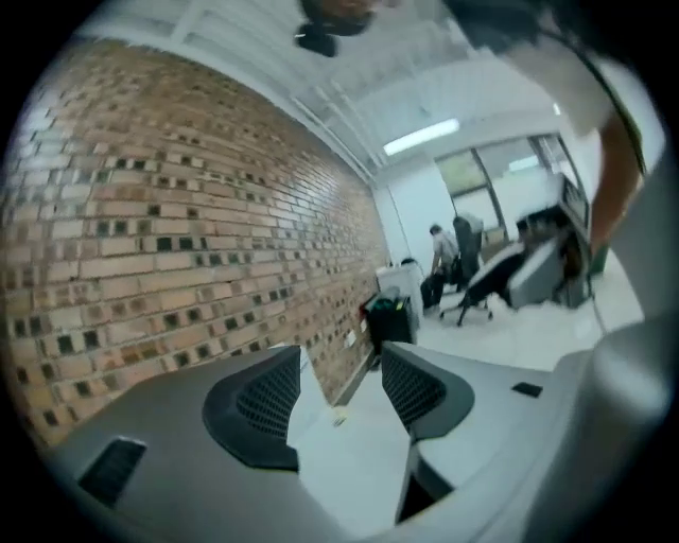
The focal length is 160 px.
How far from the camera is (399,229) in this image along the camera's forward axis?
2.99 metres

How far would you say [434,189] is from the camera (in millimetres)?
2621

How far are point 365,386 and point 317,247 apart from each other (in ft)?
3.76

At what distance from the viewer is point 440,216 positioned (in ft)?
8.63

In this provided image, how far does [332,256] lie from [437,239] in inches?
60.19

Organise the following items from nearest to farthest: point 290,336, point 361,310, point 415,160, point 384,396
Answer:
point 290,336 < point 384,396 < point 361,310 < point 415,160

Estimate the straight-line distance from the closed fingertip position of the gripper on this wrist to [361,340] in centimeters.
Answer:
136.8

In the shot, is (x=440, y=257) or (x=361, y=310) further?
(x=440, y=257)

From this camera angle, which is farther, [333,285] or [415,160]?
[415,160]

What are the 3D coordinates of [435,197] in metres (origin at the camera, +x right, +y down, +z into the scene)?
(1.771, -1.293, 2.632)

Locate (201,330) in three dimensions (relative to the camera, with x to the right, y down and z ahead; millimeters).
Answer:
(-459, 210, 405)

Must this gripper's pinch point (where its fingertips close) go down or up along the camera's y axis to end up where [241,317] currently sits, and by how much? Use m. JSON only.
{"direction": "down", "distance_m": 0.144}

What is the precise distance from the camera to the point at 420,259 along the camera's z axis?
2.85 m

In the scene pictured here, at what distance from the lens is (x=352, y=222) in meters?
1.78

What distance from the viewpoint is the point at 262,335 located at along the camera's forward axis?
23.69 inches

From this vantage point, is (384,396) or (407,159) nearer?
(384,396)

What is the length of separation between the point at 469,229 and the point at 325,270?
1.58 metres

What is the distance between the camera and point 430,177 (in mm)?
2630

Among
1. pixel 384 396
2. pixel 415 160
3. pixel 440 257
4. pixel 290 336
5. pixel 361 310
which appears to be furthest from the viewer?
pixel 415 160

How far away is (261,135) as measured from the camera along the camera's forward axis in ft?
2.67

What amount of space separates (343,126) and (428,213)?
2.08 meters

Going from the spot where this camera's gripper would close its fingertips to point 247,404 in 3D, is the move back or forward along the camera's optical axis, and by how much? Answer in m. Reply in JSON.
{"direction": "back", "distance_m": 0.063}

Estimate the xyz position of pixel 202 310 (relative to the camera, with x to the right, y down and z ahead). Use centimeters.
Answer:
(-46.4, 14.7, 42.6)

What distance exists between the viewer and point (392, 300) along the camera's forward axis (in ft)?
4.87

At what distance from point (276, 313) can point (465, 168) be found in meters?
3.98

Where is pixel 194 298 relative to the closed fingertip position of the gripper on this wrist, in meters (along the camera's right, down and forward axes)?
(-0.489, 0.053, 0.303)

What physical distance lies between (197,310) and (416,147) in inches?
153.02
